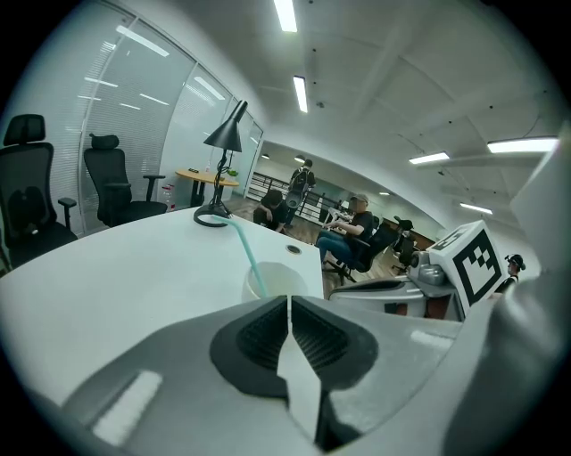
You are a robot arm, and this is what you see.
For the log: distance between the surface at (401, 207) and the surface at (243, 132)?
Answer:
18.7 ft
Depth reading at the surface at (267, 215)?
Answer:
5.9 ft
Which is at less depth: the surface at (406, 190) or the surface at (243, 132)?
Answer:
the surface at (243, 132)
Camera distance of the surface at (273, 256)?
Answer:
1.4 ft
Is the surface at (401, 207) less than 30 ft out from the lens?
Answer:
yes
If you measured straight from the surface at (273, 256) to the surface at (219, 149) with a ruler, what would you get?
Answer:
9.7 ft
Which of the surface at (276, 166) or the surface at (219, 149) is the shorter distance from the camera?
Answer:
the surface at (219, 149)
